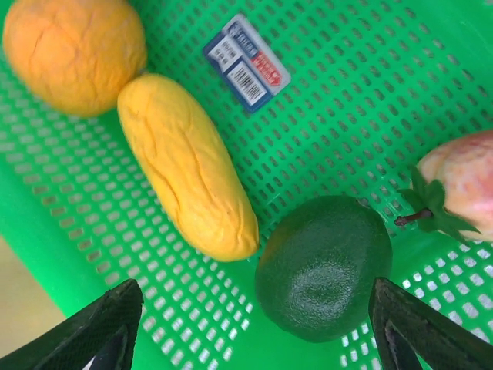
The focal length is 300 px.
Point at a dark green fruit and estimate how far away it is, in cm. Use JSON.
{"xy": [326, 253], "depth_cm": 14.1}
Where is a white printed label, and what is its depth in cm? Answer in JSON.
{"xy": [242, 77], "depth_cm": 19.3}
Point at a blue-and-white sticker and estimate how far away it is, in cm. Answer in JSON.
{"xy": [239, 53], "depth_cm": 19.2}
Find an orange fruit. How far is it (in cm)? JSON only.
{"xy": [74, 50], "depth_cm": 15.6}
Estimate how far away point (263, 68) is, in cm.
18.9
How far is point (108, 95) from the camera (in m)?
0.17
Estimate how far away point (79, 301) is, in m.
0.14
